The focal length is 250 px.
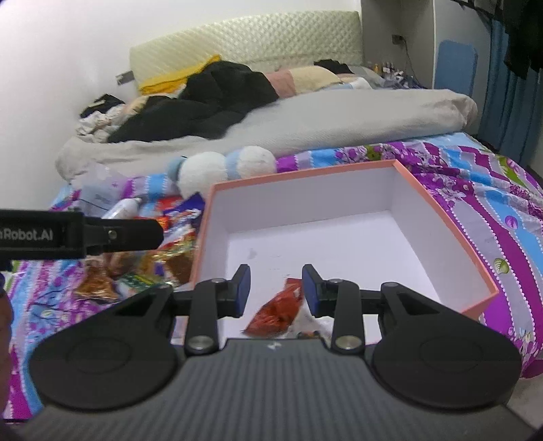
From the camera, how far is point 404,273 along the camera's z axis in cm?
36.5

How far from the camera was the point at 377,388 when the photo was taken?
0.129 feet

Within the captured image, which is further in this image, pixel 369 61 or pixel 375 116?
pixel 369 61

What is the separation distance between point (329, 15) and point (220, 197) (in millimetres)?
1838

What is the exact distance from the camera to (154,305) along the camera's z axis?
0.073 meters

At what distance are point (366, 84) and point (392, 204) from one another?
83.5 cm

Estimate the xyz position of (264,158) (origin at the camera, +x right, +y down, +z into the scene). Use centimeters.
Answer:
(-2.4, -10.8, 52.1)

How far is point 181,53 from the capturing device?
1.517m

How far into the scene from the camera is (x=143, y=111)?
78.2 centimetres

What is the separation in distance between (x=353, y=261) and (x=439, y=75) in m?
1.763

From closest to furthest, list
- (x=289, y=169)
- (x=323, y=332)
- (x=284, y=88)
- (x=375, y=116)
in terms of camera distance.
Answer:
1. (x=323, y=332)
2. (x=289, y=169)
3. (x=375, y=116)
4. (x=284, y=88)

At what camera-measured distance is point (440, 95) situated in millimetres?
779

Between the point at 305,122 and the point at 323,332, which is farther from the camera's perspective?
the point at 305,122

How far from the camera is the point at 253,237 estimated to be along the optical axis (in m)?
0.478

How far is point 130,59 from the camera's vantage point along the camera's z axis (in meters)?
1.476

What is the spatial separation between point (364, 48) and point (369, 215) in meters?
1.836

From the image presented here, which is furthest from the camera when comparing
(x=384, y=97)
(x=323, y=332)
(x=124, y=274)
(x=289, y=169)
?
(x=384, y=97)

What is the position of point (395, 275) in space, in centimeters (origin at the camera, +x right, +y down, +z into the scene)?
(19.2, 10.6, 36.5)

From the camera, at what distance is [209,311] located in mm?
74

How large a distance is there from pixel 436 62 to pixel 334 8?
89.0 centimetres

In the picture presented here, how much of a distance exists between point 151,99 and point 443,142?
44.50 inches

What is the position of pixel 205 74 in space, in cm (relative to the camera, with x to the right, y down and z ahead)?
(-27.4, -53.2, 85.9)

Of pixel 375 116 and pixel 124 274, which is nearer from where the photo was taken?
pixel 124 274
